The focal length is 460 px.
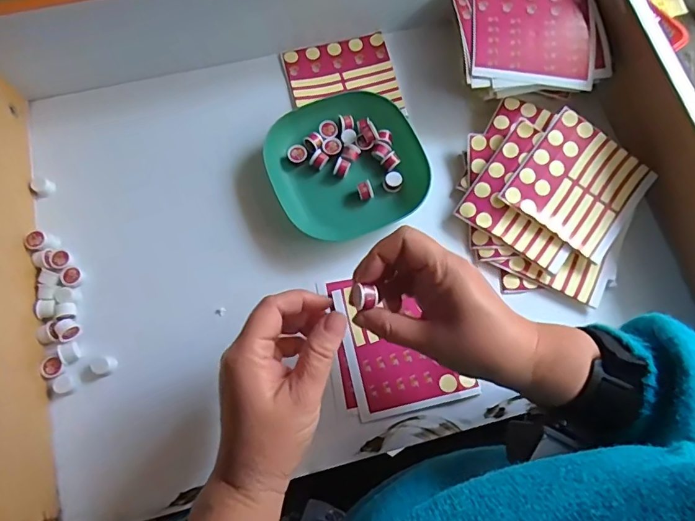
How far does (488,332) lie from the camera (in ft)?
0.902

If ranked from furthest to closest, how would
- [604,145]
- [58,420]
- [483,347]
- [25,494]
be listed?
[604,145]
[58,420]
[25,494]
[483,347]

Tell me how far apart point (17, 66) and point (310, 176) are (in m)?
0.275

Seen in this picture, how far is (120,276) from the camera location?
416 mm

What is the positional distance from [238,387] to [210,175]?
277mm

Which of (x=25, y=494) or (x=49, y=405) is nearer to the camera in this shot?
(x=25, y=494)

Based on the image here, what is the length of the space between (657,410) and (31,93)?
555mm

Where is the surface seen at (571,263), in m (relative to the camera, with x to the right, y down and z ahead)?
(0.197, 0.002, 0.402)

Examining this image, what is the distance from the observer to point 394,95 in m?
0.459

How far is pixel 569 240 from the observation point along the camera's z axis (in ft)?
1.304

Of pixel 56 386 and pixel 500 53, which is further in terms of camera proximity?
pixel 500 53

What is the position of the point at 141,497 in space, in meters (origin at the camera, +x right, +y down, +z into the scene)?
(-0.156, 0.180, 0.348)

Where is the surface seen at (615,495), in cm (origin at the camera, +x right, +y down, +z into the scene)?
(11.8, 10.3, 20.1)

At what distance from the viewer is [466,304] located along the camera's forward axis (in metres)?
0.274

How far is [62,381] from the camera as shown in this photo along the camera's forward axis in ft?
1.200

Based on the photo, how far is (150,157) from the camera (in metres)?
0.454

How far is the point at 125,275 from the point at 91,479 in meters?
0.168

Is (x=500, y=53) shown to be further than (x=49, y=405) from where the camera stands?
Yes

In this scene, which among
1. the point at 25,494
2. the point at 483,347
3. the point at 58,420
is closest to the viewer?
the point at 483,347

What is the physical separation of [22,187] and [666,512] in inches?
19.83

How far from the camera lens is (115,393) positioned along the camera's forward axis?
37.7 centimetres

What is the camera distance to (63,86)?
432 millimetres

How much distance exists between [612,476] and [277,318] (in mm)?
193
